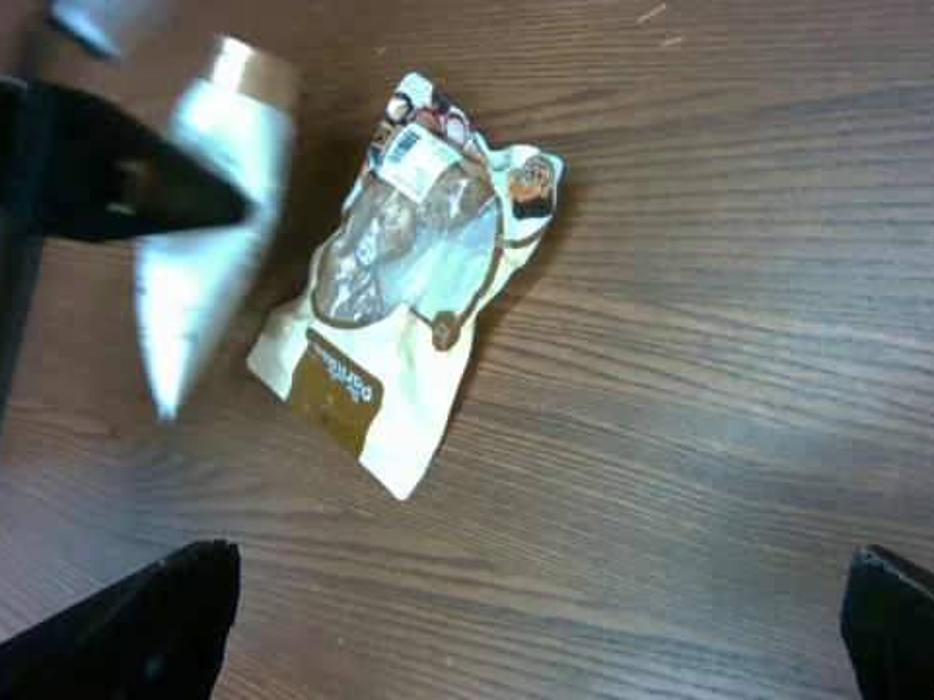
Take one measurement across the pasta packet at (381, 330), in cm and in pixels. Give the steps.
True size: about 21.1 cm
Edges: (326, 431), (485, 146)
Size in pixels = sqrt((485 - 326)^2 + (431 - 146)^2) = 326 px
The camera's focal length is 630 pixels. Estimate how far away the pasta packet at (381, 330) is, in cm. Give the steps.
Depth = focal length * true size / size in pixels = 630 * 21.1 / 326 = 40.8 cm
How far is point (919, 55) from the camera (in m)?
0.302
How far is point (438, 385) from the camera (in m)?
0.374
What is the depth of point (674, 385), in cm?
33.5
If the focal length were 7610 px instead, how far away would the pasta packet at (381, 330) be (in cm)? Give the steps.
Depth = focal length * true size / size in pixels = 7610 * 21.1 / 326 = 492.5 cm
